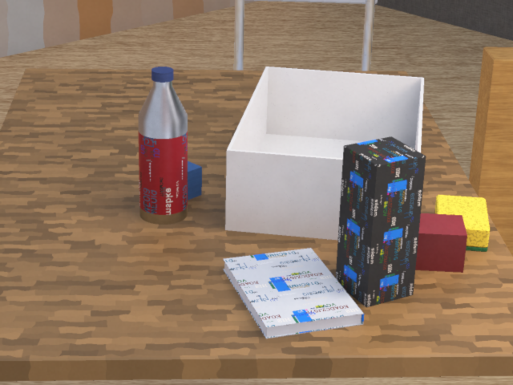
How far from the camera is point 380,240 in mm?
1368

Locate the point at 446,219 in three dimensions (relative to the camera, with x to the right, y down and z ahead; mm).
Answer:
(253, 36, 1513)

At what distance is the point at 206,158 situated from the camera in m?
1.828

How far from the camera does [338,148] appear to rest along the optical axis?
1.873 metres

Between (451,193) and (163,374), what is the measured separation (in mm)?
625

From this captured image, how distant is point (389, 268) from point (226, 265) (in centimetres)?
21.6

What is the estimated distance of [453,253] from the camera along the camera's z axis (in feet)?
4.859

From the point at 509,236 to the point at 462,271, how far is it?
189.5 centimetres

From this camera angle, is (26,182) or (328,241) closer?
(328,241)

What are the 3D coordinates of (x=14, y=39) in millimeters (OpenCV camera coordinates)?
(-1072, -675, 5031)

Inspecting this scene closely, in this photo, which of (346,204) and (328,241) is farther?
(328,241)

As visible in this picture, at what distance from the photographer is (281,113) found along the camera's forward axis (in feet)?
6.261

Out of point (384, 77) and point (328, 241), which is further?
point (384, 77)

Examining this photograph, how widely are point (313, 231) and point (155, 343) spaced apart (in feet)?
1.133

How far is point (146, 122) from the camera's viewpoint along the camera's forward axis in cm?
154.5

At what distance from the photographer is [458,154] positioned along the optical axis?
4101 millimetres

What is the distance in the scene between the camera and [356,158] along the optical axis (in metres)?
1.358
